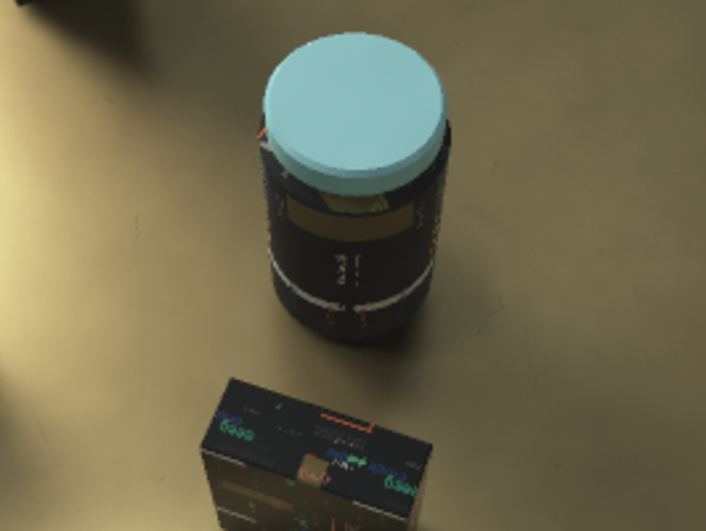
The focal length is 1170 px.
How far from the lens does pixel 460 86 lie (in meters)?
0.581

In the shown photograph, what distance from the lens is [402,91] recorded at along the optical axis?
418mm

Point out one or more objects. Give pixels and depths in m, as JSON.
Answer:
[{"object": "jar", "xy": [354, 181], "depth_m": 0.404}, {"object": "box", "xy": [314, 481], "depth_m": 0.386}]

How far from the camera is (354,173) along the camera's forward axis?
0.401 m

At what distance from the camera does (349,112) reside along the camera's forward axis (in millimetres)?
413
